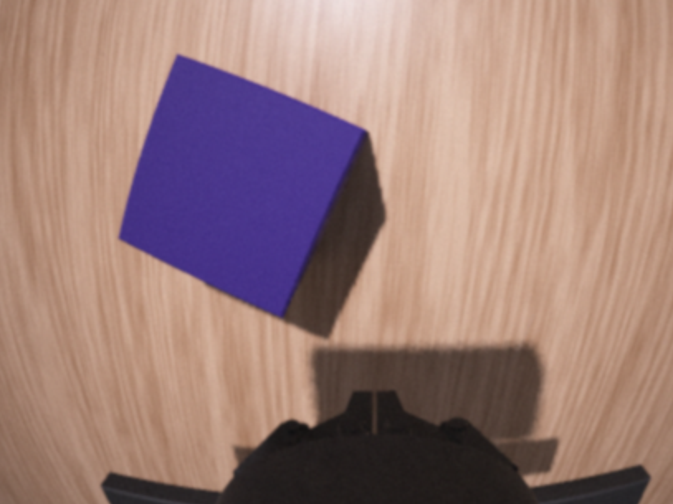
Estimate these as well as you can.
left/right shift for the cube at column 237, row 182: left: 2.7 centimeters
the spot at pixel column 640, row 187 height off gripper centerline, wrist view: up: 6.7 centimeters
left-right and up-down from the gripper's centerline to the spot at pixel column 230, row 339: left: 5.0 centimeters, then up: 1.2 centimeters
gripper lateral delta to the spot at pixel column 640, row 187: right: 9.3 centimeters
